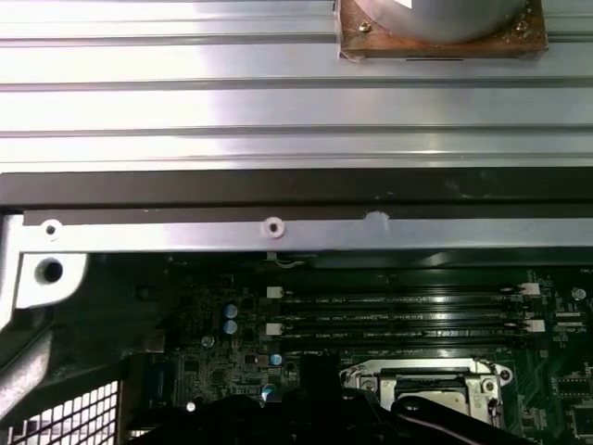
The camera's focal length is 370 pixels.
Query: How far is the spot at (286, 426) away from the spot at (338, 153) in cm?
Result: 20.7
Query: How far is the spot at (107, 318) away from the spot at (287, 114) in cm?
Result: 19.9
Query: How far is the spot at (376, 161) away from the spot at (419, 275) in cm?
Result: 9.1
Query: Are the camera and the spot at (419, 275) separated by more than 51 centimetres?
Result: No.
Query: How far off is the spot at (287, 114) from whoever took this picture in cm?
Result: 27.4
Query: Find the distance between the spot at (338, 153) and the camera. In cm, please.
Result: 27.0
